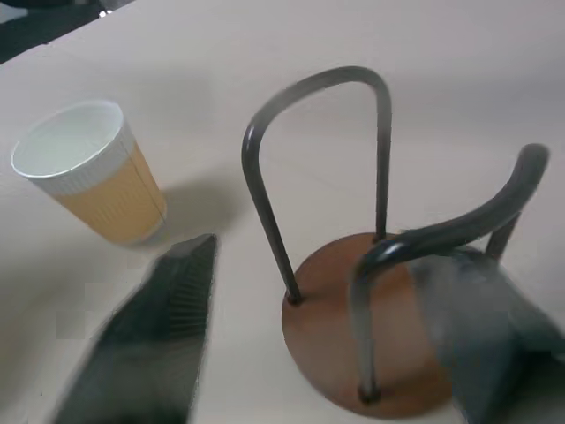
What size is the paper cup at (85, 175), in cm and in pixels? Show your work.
Physical span ≈ 10.0 cm
Edge pixels: (55, 114), (117, 242)
Span in pixels = √((117 − 55)² + (242 − 114)²) = 142 px
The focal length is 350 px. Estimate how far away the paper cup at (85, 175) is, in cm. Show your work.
Depth = focal length × physical span / span in pixels = 350 × 10.0 / 142 = 24.6 cm
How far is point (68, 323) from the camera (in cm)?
23.6
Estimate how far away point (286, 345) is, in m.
0.185
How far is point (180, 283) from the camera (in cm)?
7.2
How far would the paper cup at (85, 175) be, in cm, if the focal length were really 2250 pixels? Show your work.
Depth = focal length × physical span / span in pixels = 2250 × 10.0 / 142 = 158.5 cm
